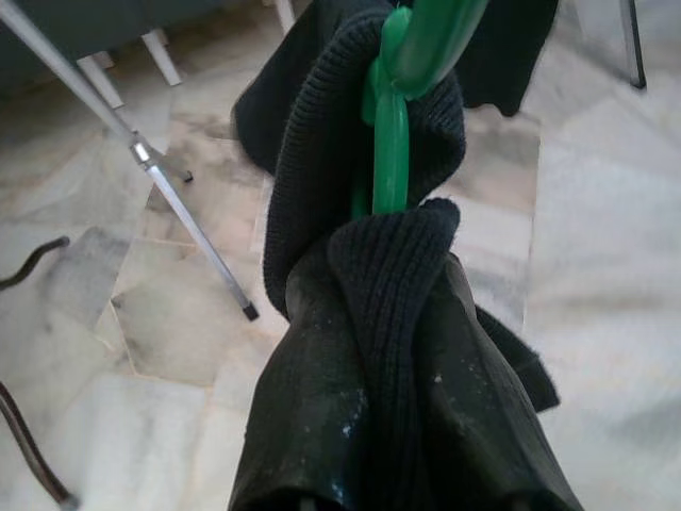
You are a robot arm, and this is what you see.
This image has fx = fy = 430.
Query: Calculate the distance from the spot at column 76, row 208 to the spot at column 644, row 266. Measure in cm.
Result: 127.9 cm
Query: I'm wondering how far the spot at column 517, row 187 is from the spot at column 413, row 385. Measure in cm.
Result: 95.2 cm
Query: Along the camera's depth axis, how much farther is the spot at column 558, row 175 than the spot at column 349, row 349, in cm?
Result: 85.6 cm
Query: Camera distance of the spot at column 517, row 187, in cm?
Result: 91.5 cm
